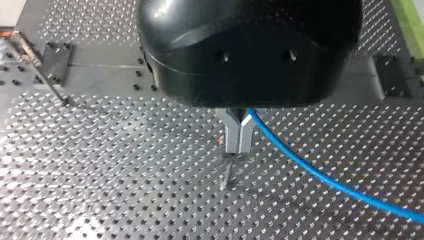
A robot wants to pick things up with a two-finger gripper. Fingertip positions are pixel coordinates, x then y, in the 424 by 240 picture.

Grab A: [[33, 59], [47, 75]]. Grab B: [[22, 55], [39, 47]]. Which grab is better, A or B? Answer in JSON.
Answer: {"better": "B", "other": "finger_hits_object"}

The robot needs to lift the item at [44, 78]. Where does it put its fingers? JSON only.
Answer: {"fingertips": [[21, 60], [45, 51]]}

